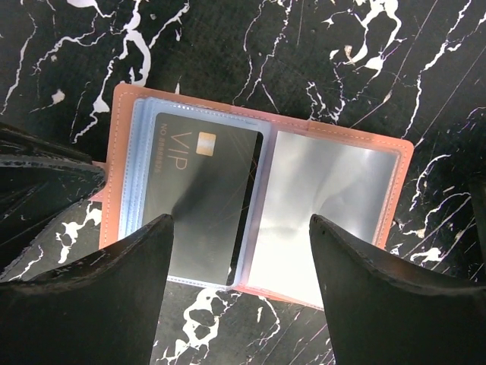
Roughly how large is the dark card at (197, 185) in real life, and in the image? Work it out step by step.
Physical size ≈ 8.5 cm
Opposite edges: (180, 276), (210, 122)
Apparent size = √((210 − 180)² + (276 − 122)²) = 157 px
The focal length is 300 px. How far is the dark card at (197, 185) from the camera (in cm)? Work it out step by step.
Distance = focal length × physical size / apparent size = 300 × 8.5 / 157 = 16.2 cm
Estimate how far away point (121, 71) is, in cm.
15.0
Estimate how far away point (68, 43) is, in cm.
14.5
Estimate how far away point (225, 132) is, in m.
0.149
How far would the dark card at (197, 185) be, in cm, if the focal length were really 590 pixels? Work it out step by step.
Distance = focal length × physical size / apparent size = 590 × 8.5 / 157 = 31.9 cm
